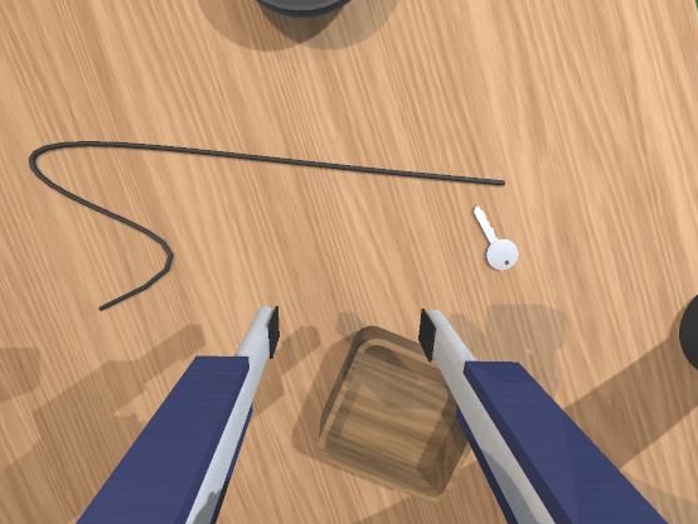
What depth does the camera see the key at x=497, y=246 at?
Approximately 10.1 in
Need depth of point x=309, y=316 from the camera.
Approximately 10.1 in
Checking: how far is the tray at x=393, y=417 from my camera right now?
Approximately 10.6 in
